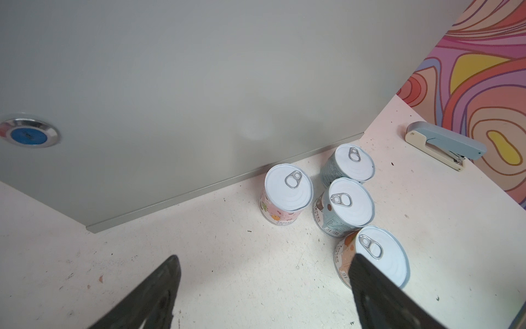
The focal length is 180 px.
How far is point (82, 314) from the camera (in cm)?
20.8
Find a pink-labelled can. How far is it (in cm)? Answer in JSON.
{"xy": [287, 192], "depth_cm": 27.0}
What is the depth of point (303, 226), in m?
0.310
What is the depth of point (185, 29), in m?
0.125
